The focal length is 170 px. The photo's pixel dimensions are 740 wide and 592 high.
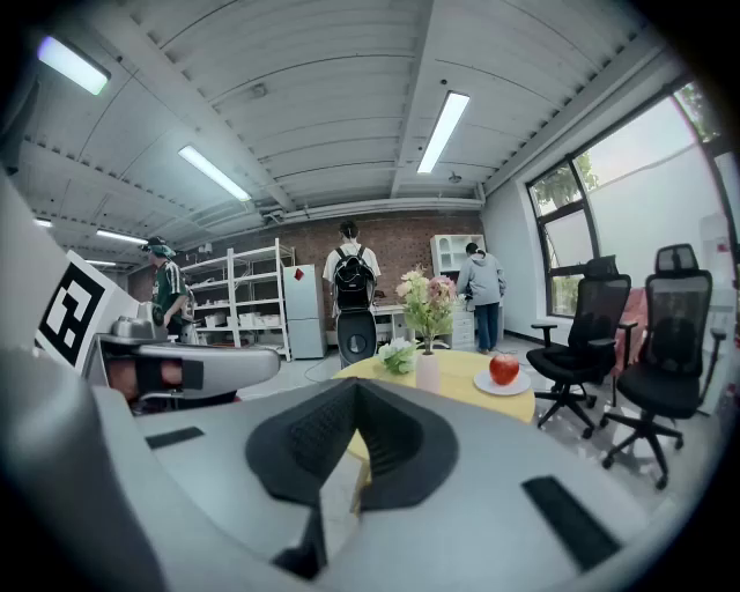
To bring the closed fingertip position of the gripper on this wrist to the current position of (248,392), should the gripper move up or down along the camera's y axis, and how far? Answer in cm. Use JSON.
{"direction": "down", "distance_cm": 108.2}

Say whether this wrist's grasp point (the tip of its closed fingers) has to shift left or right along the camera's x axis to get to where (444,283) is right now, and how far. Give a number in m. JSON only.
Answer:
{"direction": "right", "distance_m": 0.189}

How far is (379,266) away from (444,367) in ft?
8.77

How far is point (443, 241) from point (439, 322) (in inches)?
114.66

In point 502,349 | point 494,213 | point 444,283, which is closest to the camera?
point 444,283

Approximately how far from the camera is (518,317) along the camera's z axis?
231.7 centimetres

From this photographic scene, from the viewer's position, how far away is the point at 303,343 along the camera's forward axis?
8.616 feet

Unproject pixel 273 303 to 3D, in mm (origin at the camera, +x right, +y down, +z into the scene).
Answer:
(-1696, 163, 3105)

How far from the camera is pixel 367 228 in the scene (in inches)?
121.99

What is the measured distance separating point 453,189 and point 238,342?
487.1 centimetres

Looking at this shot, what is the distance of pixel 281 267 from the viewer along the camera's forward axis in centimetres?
277.3

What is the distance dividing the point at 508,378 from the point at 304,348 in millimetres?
2709

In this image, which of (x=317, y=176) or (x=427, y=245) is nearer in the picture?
(x=317, y=176)

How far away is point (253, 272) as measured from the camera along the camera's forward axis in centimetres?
315.8

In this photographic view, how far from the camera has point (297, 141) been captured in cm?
160.8

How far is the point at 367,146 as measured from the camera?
6.022ft

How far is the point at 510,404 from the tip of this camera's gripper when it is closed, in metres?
0.42

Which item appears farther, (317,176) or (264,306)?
(264,306)

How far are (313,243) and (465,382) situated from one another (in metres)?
3.22

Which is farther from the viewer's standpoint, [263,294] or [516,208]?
[263,294]

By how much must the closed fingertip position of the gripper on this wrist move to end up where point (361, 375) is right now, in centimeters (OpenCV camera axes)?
(0.1, 22.7, 47.0)

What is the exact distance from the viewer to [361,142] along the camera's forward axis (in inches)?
69.71

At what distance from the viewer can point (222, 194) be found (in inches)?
83.82

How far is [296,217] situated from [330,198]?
0.74 meters

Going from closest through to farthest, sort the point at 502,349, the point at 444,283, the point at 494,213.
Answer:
1. the point at 444,283
2. the point at 502,349
3. the point at 494,213

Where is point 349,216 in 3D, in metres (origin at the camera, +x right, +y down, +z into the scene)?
(-0.247, -1.468, 3.111)

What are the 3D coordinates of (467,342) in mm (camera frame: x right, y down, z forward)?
(1610, 737, 2403)
